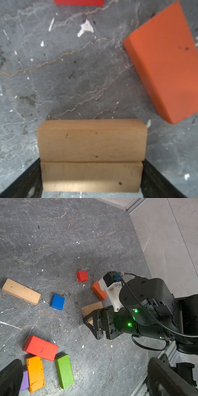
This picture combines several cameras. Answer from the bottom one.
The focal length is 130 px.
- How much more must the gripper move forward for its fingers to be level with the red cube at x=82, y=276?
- 12.3in
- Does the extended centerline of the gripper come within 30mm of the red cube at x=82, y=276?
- no
